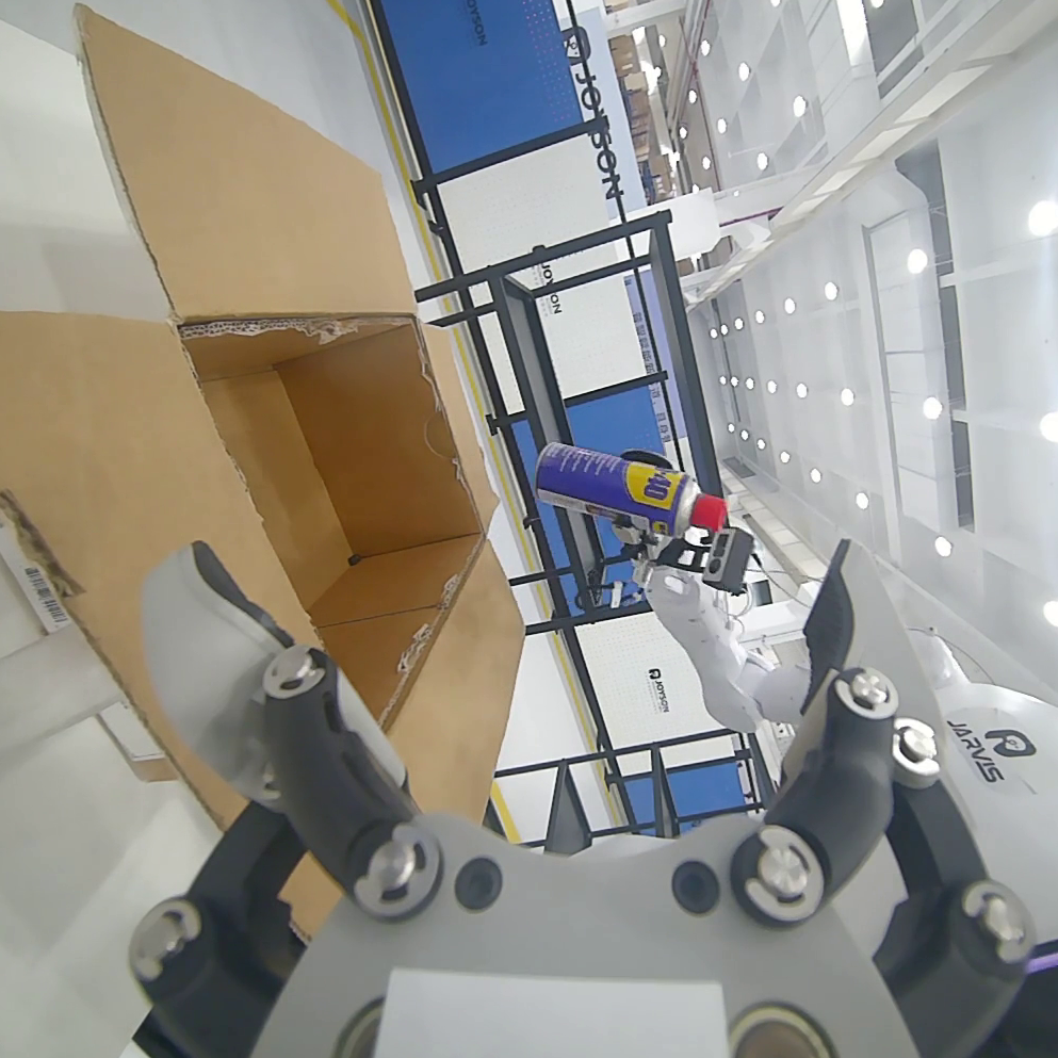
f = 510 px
Prompt: I'm about to grab the blue spray can. How wide is it?
Response: 5.6 centimeters

Prompt: Figure out the length of the blue spray can.
Response: 19.3 centimeters

Prompt: How far is it from the cardboard box at column 295, row 427 over to the white sticker at column 446, row 1025?
Response: 56.1 centimeters

Prompt: How far into the scene is the blue spray can, counting from the camera?
Response: 48.5 centimeters

Prompt: What's the camera's distance to the cardboard box?
Response: 50.8 centimeters

